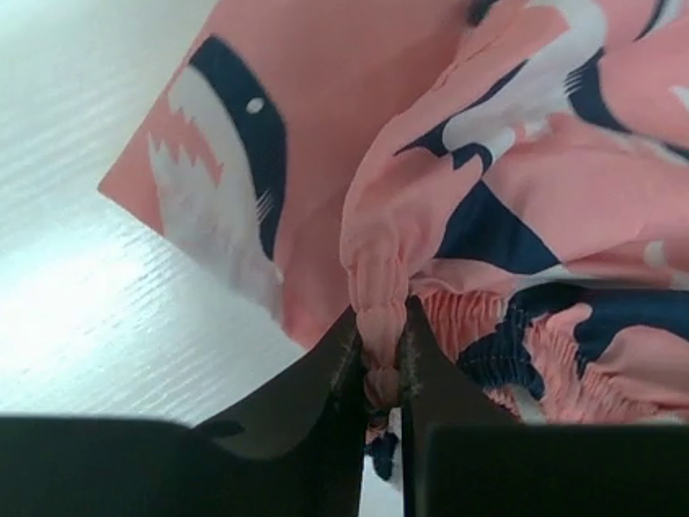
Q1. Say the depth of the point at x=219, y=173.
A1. Around 19.8 centimetres

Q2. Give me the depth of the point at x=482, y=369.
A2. Around 19.3 centimetres

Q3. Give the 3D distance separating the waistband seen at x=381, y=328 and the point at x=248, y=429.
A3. Around 5.6 centimetres

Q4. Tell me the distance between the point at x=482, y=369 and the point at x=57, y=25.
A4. Around 18.7 centimetres

